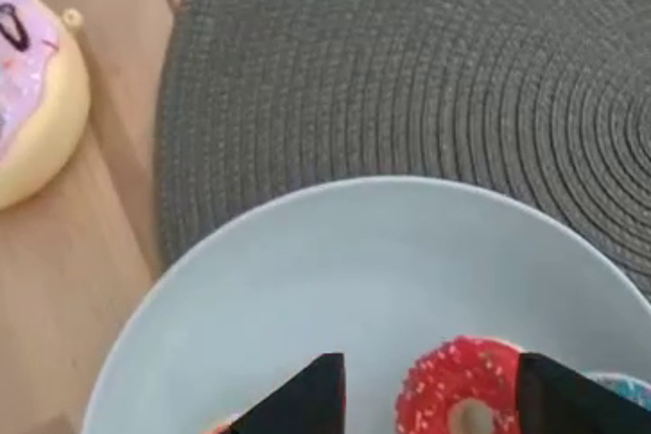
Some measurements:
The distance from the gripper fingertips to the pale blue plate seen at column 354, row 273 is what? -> 92 mm.
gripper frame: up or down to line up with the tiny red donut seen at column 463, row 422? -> Down.
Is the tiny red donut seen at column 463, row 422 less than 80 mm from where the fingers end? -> Yes.
